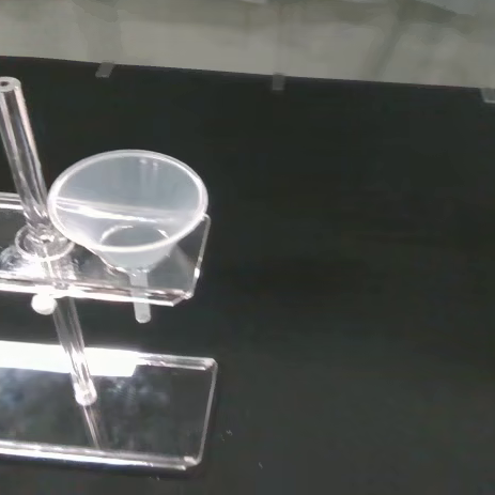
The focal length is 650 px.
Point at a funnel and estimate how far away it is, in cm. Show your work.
Location: (130, 207)
Opposite edges: (83, 246), (171, 158)
Apparent size = sqrt((171 - 83)**2 + (246 - 158)**2) = 124 px
True size ~ 7.6 cm
Depth = focal length * true size / apparent size = 650 * 7.6 / 124 = 39.8 cm
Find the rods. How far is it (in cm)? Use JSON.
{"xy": [18, 142], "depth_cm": 37.1}
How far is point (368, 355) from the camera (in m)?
0.568
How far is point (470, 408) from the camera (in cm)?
53.2
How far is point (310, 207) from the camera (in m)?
0.718
